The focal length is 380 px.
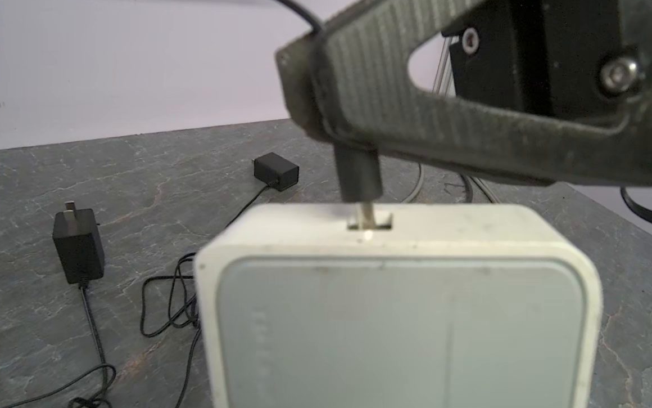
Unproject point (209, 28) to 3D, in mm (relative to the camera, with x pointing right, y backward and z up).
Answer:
(-166, -600, 243)

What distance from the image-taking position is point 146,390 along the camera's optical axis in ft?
0.981

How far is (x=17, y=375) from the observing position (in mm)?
304

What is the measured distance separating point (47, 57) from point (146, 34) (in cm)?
11.4

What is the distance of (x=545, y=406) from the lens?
64 millimetres

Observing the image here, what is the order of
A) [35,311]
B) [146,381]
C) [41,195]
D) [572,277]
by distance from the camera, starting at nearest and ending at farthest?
[572,277] → [146,381] → [35,311] → [41,195]

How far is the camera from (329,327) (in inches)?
2.63

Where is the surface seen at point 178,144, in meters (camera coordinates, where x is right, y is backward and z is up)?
(-0.203, -0.586, 0.079)

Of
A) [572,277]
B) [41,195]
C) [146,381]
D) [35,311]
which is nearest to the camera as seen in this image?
[572,277]

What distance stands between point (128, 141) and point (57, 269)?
0.780 ft

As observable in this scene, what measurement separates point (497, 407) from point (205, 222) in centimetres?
42.1

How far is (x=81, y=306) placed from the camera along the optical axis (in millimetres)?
353

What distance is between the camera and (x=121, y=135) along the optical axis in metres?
0.593

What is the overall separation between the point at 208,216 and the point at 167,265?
7.9 centimetres

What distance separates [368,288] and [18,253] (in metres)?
0.435

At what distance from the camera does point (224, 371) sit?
72mm

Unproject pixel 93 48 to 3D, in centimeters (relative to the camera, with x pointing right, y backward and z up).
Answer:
(-29.1, -54.6, 18.7)

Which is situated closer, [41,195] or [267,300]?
[267,300]

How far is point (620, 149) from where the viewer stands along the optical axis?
0.235 ft

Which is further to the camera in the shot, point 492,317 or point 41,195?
point 41,195

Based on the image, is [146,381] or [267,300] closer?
[267,300]

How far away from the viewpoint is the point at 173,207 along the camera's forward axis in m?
0.471

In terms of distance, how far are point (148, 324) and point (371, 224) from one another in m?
0.324
